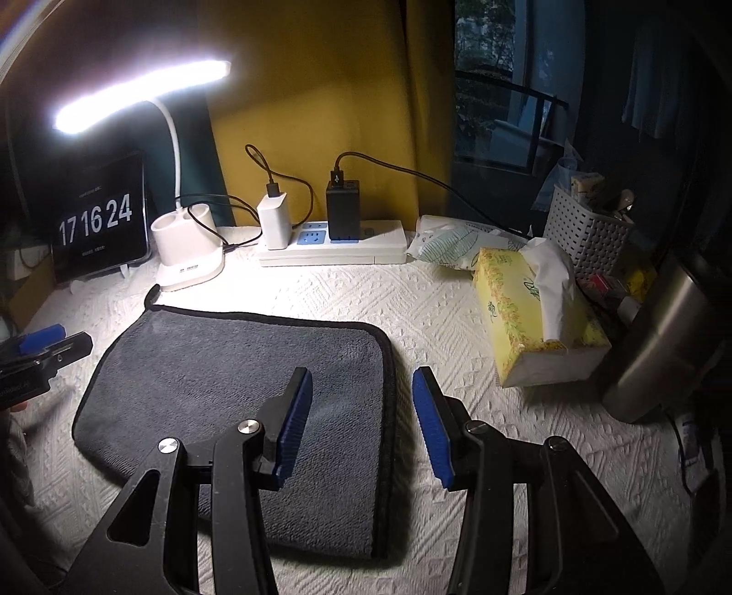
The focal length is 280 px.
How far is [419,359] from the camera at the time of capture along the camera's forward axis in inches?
9.41

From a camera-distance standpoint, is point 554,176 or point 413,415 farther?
point 554,176

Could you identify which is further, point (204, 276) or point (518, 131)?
point (518, 131)

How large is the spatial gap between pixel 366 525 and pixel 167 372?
0.690 ft

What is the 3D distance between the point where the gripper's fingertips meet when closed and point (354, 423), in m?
0.069

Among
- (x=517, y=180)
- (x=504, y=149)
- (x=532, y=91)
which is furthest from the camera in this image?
(x=504, y=149)

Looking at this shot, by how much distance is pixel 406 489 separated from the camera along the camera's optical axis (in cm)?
15.6

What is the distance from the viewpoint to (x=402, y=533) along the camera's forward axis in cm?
13.1

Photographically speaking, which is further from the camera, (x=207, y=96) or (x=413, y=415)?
(x=207, y=96)

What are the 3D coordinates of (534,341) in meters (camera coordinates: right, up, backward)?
(0.113, -0.028, -0.160)

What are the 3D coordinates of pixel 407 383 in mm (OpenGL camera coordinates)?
(37, -70, -223)

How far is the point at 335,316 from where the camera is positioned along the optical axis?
28.0 cm

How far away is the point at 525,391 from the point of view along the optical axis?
0.672 ft

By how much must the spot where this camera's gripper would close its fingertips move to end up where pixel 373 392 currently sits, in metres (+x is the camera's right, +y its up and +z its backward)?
(0.007, -0.033, -0.071)

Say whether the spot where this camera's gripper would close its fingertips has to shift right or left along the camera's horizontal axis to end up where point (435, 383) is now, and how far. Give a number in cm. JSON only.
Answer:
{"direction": "right", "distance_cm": 2.7}

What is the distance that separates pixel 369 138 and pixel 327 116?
0.182 ft

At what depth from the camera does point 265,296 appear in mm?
301

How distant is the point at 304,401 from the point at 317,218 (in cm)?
32.1

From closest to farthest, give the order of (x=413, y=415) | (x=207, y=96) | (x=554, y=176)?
(x=413, y=415)
(x=207, y=96)
(x=554, y=176)

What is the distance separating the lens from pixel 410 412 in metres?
0.203

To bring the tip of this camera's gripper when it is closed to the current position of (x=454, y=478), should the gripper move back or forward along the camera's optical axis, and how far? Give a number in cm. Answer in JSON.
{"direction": "back", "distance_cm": 6.6}

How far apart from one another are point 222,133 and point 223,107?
3.9cm

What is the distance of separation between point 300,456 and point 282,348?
0.105m

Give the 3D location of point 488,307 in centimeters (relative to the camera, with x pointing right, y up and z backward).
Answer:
(10.8, -0.8, -22.4)

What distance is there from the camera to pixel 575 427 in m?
0.171

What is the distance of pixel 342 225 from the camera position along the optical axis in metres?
0.326

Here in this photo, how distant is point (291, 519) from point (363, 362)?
0.137 m
